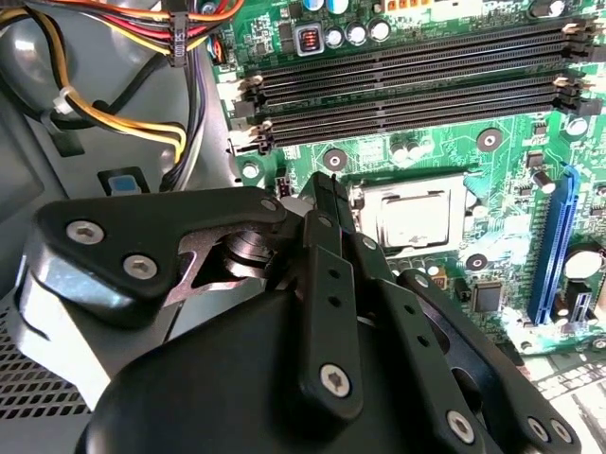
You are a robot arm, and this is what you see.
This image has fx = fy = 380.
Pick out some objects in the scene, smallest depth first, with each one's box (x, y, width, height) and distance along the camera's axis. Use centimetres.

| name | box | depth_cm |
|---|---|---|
| multicolored cable bundle | [0, 0, 244, 191] | 12.4 |
| black memory slot | [260, 18, 319, 65] | 14.5 |
| black memory slot | [262, 43, 303, 57] | 15.5 |
| black memory slot | [265, 53, 300, 54] | 15.6 |
| black memory slot | [272, 94, 283, 49] | 16.6 |
| black memory slot | [268, 75, 287, 55] | 16.6 |
| green motherboard | [208, 0, 398, 355] | 17.6 |
| blue expansion slot | [527, 163, 53, 162] | 17.7 |

